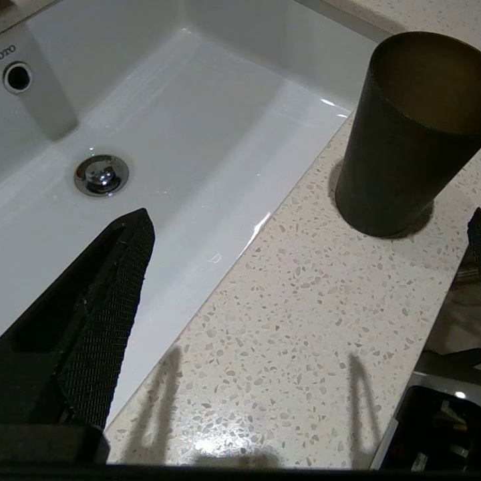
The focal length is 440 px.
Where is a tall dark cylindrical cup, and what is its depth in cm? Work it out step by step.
Location: (438, 97)
Edges: (336, 203), (472, 47)
Span in the image = √((472 - 336)² + (203 - 47)²) = 207 px
Physical span ≈ 12.4 cm
Distance = focal length · physical span / span in the image = 440 · 12.4 / 207 = 26.4 cm
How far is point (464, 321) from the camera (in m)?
1.257
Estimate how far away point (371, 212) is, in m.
0.287
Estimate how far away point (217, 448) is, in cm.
23.0
